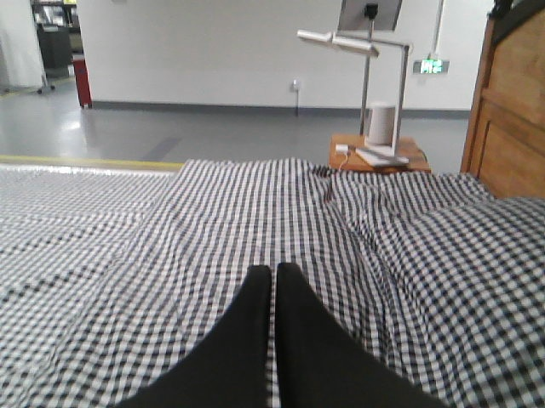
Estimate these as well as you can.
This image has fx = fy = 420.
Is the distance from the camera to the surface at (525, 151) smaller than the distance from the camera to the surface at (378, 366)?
No.
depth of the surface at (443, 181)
Depth: 1386mm.
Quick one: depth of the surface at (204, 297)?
It's roughly 736mm from the lens.
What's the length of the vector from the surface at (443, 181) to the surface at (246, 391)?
Roughly 1439mm in a straight line.
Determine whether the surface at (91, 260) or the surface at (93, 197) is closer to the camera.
The surface at (91, 260) is the nearer one.
